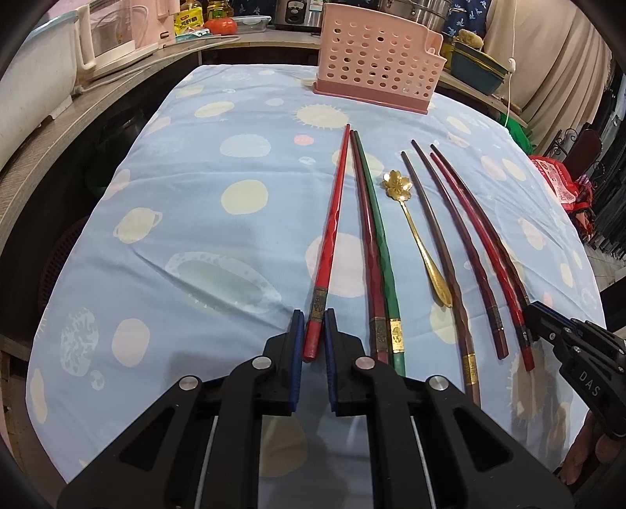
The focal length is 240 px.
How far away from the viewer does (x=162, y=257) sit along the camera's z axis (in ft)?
0.44

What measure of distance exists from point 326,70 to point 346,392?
35.3 cm

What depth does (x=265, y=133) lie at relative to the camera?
0.22m

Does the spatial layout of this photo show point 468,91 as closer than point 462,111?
No

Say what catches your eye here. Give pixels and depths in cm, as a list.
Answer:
- maroon chopstick [366,234]: 15.9 cm
- bright red lacquered chopstick [331,239]: 15.2 cm
- flower-shaped bowl [414,231]: 16.8 cm
- dark red chopstick [474,254]: 16.0 cm
- brown wavy chopstick [442,250]: 15.9 cm

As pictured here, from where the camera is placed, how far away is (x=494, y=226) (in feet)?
0.61

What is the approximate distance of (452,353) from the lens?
4.75 inches

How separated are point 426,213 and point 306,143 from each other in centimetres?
12.6

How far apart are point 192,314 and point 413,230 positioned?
158mm

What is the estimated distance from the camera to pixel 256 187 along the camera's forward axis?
0.17 m

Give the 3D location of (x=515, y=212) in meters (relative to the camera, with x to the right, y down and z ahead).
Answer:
(0.237, -0.048, 0.206)

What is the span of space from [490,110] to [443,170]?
0.79 metres

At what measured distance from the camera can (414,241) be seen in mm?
163

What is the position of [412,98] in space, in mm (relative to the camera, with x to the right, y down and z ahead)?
(149, -236, 286)

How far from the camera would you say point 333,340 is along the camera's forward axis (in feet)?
0.29

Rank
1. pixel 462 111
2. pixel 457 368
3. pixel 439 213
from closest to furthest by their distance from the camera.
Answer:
pixel 457 368 < pixel 439 213 < pixel 462 111

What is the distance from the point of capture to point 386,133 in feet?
0.80

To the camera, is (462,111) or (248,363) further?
(462,111)
